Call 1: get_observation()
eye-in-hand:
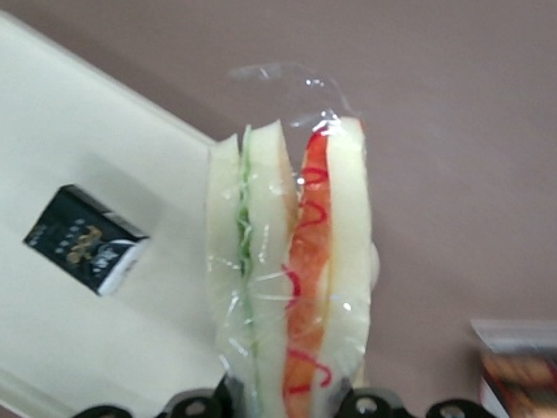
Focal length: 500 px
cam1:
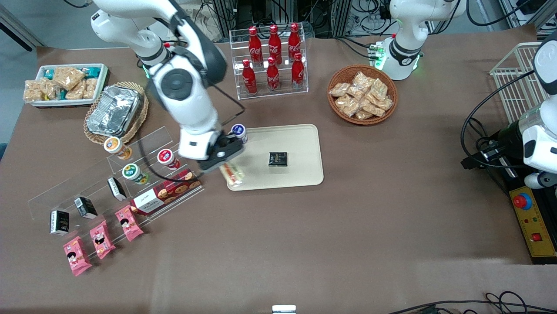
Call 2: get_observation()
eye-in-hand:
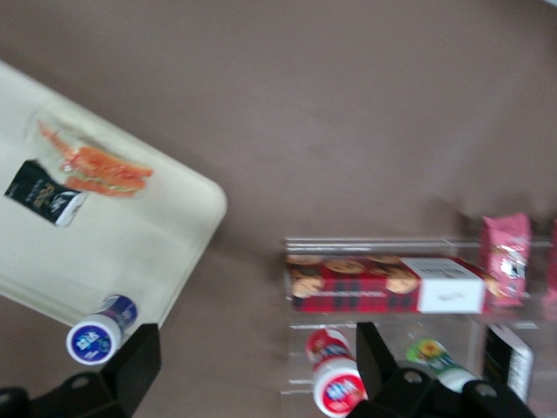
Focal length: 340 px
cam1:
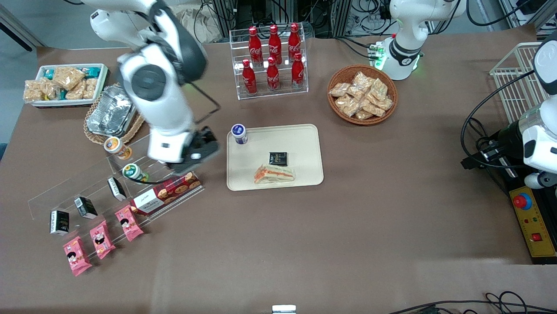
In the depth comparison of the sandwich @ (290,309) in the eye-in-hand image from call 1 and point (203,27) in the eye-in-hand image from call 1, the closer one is the sandwich @ (290,309) in the eye-in-hand image from call 1.
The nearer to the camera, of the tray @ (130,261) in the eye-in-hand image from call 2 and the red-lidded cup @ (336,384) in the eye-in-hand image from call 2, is the red-lidded cup.
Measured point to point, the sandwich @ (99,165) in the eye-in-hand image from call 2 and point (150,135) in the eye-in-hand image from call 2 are 0.075 metres apart.
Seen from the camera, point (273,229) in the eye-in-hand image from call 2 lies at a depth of 0.469 metres.
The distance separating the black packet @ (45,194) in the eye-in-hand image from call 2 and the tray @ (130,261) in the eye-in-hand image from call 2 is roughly 0.132 metres.
